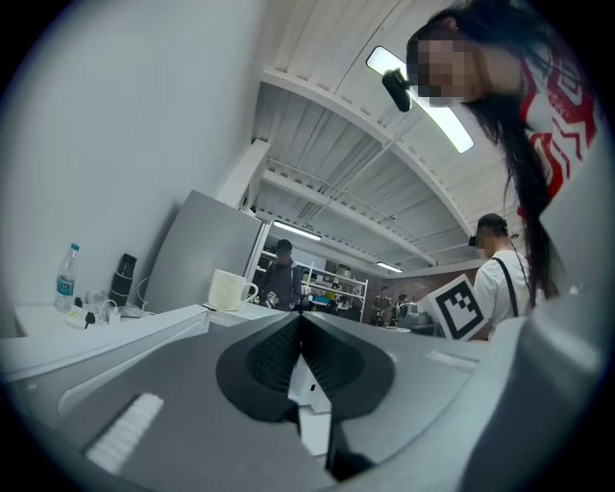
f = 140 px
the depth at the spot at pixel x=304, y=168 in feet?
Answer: It's 7 feet away.
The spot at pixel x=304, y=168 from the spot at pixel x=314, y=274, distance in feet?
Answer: 8 feet
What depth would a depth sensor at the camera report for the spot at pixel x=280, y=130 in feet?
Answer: About 5 feet.
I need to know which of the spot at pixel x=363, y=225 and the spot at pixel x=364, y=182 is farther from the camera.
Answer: The spot at pixel x=363, y=225 is deeper.
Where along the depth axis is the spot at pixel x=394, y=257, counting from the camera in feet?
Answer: I'd estimate 13 feet.
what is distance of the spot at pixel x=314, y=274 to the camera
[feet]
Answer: It's roughly 12 feet from the lens.
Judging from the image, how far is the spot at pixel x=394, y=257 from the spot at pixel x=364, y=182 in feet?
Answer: Looks like 10 feet.
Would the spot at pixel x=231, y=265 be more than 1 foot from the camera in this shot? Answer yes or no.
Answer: Yes
